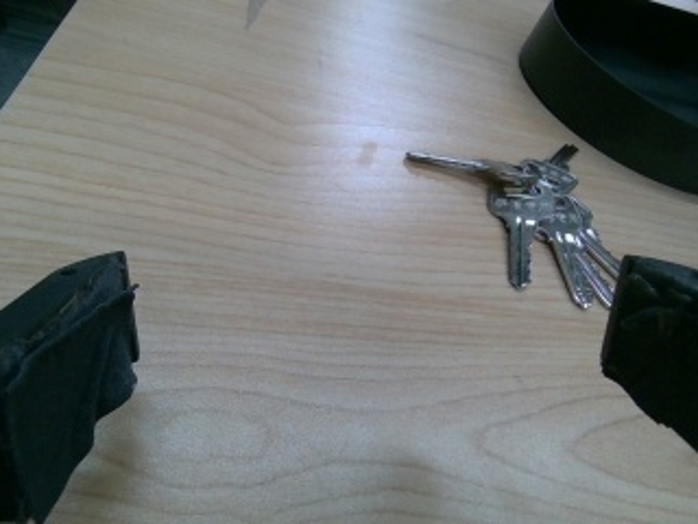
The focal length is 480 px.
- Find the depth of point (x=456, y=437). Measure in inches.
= 4.7
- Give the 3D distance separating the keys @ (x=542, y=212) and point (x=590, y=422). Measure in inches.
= 3.2
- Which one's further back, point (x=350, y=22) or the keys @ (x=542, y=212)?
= point (x=350, y=22)
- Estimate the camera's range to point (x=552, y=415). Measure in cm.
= 13.3
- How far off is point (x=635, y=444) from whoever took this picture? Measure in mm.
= 136
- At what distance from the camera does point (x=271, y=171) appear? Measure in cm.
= 16.0
